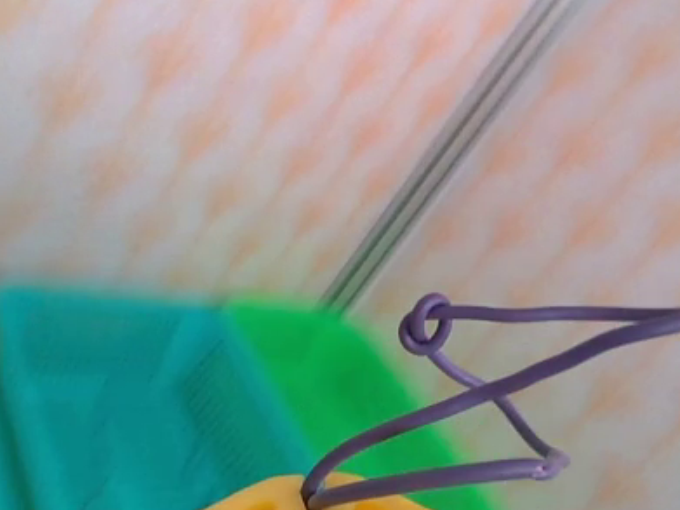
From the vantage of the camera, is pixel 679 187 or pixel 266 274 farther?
pixel 266 274

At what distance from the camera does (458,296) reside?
2.905 feet

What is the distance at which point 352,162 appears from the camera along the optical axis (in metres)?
0.829

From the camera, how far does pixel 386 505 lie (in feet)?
0.266

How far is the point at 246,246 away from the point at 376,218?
20.3 cm

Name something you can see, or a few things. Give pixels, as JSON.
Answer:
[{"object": "thin purple cable", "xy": [522, 383]}]

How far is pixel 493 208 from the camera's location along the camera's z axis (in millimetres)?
867

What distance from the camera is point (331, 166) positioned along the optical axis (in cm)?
81.3

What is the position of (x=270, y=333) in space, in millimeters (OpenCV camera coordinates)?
(-92, 102, 892)

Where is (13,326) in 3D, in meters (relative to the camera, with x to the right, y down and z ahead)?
(-0.302, 0.066, 0.614)

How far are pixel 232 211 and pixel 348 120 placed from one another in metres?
0.167

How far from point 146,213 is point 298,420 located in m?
0.341

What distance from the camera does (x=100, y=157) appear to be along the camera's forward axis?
618 mm

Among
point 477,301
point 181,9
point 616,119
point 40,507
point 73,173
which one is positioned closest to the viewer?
point 40,507

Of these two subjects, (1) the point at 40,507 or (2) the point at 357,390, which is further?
(2) the point at 357,390

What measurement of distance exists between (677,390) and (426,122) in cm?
41.1

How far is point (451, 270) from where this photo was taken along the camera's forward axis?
2.936ft

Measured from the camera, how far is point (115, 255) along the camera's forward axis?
2.319ft
